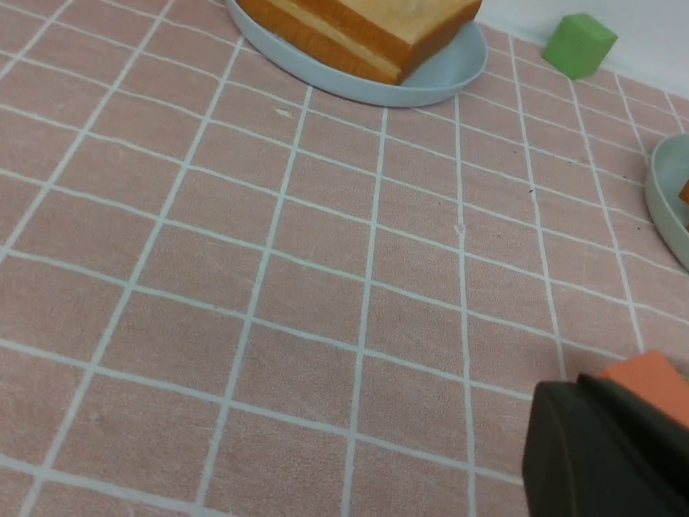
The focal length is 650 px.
Is the separation between the surface at (367, 206) and the camera under 72cm? Yes or no?
Answer:
yes
Is the separation between the surface at (531, 332) and the camera under 60cm? Yes or no?
Answer:
yes
Is the separation between the surface at (645, 156) and the camera under 30cm? Yes or no?
Answer:
no
Is the separation between the surface at (420, 26) and the camera under 20cm? Yes or no?
Answer:
no
Is the separation between the surface at (179, 86) and the camera under 20cm? Yes or no?
Answer:
no
Is the separation between the surface at (100, 179) and the camera under 15cm? Yes or no?
Answer:
no
Depth reading at the surface at (167, 414) in cm? No need to be exact. Leave out the unit.
Answer:
23
